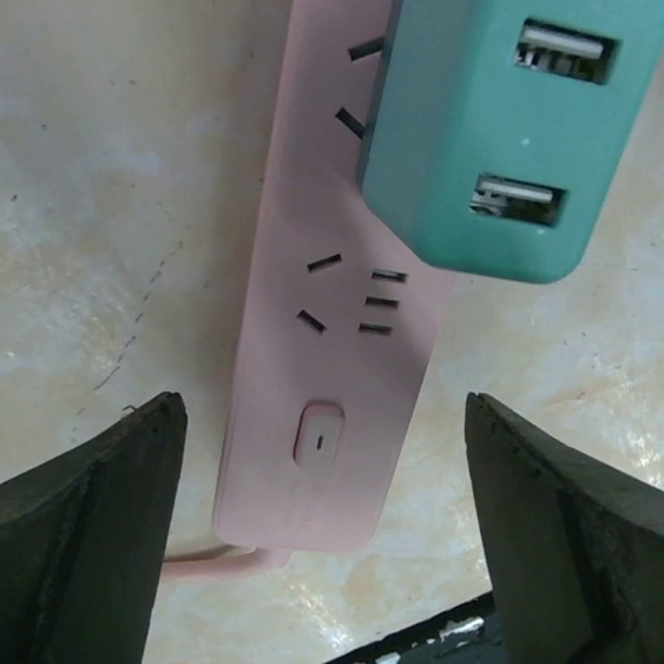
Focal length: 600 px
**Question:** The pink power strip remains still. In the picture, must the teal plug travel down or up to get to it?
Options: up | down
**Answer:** down

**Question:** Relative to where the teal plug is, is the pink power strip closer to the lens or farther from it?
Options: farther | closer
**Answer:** farther

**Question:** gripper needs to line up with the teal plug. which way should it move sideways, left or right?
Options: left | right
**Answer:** right

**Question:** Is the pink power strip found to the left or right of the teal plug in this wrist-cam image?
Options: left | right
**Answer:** left

